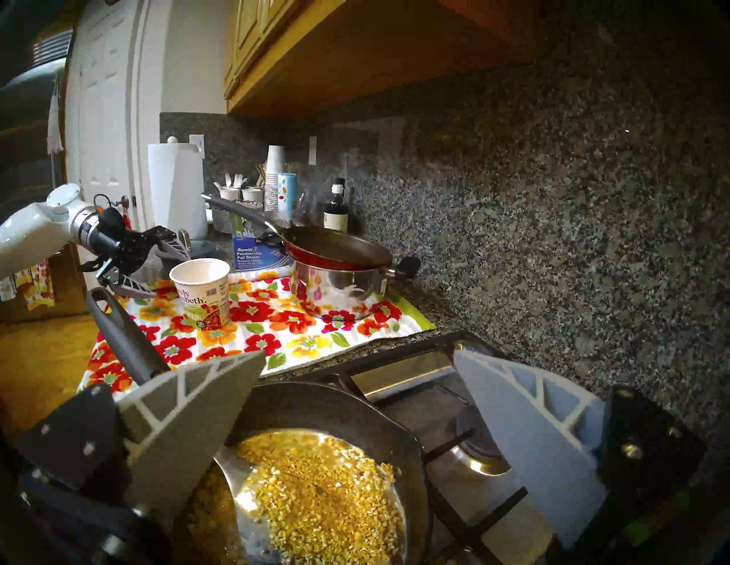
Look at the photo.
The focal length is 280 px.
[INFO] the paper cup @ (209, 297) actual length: 11.6cm
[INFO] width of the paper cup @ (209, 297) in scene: 7.2cm
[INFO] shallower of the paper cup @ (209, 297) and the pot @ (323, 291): the paper cup
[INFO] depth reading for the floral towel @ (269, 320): 47.6cm
